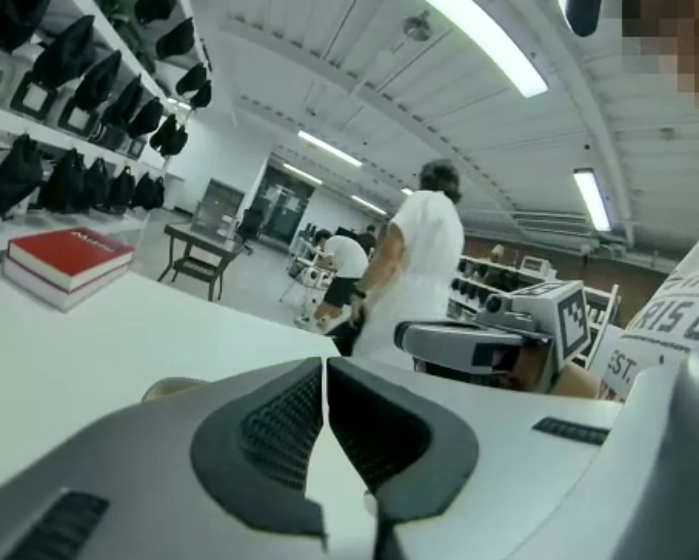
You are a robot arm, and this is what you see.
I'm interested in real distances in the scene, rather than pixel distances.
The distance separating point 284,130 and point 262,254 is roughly 2.36m.
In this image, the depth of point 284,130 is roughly 3.47m.
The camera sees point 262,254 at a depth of 4.17m.
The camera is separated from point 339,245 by 2.57m.
